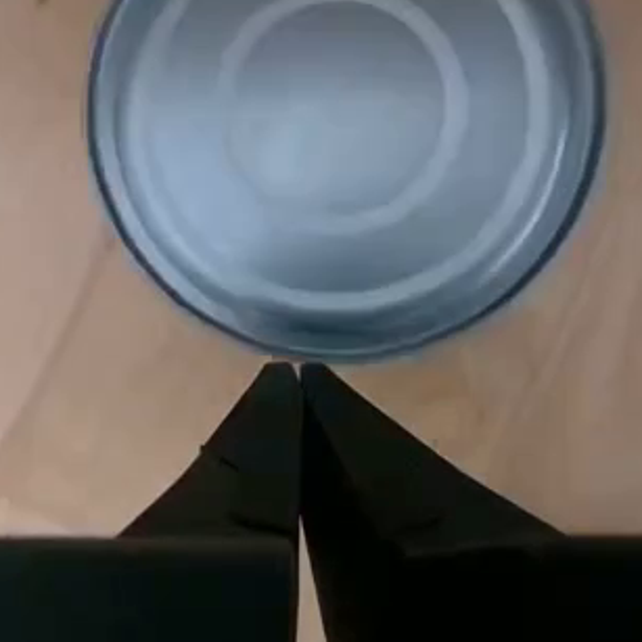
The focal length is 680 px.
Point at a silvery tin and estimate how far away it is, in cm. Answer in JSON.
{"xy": [346, 122], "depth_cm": 13.4}
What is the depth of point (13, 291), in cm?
15.6
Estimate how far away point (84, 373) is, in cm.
15.4
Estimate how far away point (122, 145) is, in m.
0.14
